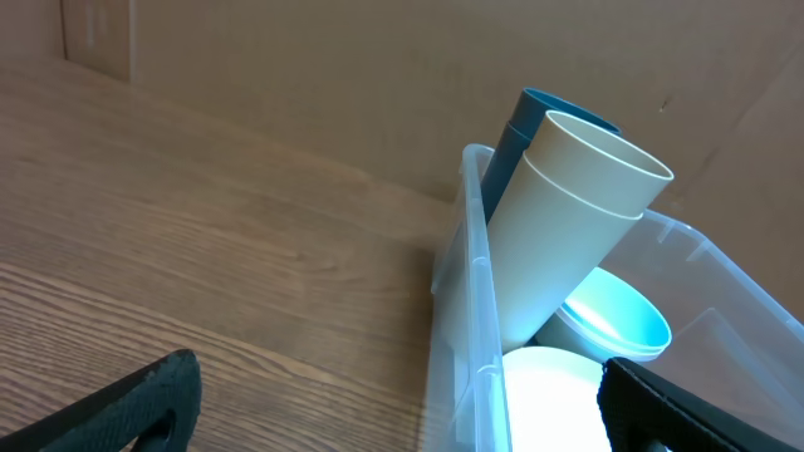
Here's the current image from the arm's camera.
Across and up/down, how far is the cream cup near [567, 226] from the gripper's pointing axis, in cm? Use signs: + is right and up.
(10.6, -4.3)
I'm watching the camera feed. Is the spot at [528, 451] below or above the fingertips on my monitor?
below
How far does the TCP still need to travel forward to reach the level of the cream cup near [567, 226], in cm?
16.5
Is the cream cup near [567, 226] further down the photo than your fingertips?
no
